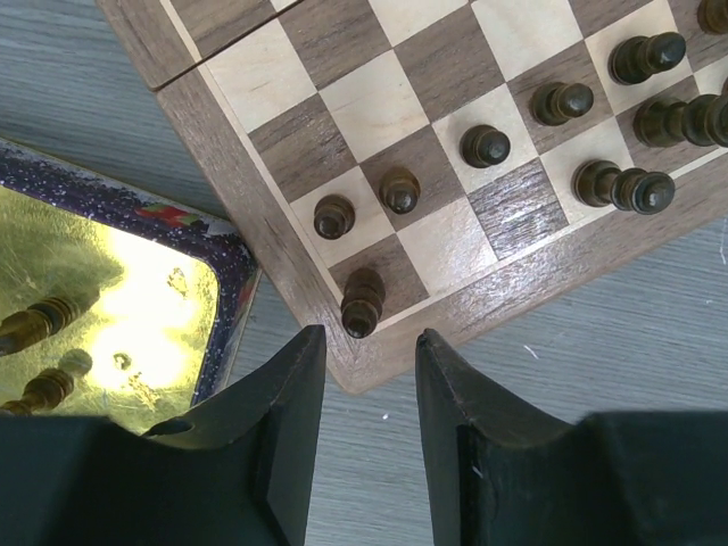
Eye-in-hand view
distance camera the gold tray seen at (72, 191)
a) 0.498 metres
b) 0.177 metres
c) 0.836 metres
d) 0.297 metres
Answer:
b)
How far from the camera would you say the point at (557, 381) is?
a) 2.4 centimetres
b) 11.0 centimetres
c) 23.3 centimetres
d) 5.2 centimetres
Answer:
c)
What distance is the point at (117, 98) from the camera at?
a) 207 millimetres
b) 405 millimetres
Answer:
a)
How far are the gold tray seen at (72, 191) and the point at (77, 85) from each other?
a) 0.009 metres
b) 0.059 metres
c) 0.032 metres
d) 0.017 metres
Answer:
b)
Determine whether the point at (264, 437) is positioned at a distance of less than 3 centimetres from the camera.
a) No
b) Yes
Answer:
a)
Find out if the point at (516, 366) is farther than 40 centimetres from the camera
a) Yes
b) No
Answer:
b)
